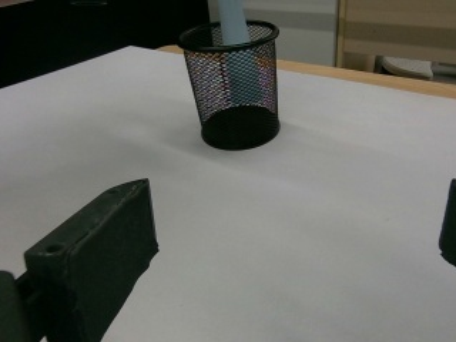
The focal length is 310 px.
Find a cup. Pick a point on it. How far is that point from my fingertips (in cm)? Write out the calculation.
Where the fingertips would meet: at (293, 188), depth ≈ 11.2 cm
Cup: at (230, 69), depth ≈ 25.1 cm
Ahead = object depth − fingertip depth = 25.1 − 11.2 = 13.9 cm
Right of the fingertips ≈ -4.0 cm
Down from the fingertips ≈ -8.9 cm
Total distance = √(ahead² + right² + down²) = √(13.9² + (-4.0)² + (-8.9)²) = 17.0 cm
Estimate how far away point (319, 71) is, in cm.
49.7
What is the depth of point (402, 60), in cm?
183.1
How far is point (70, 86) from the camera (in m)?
0.472
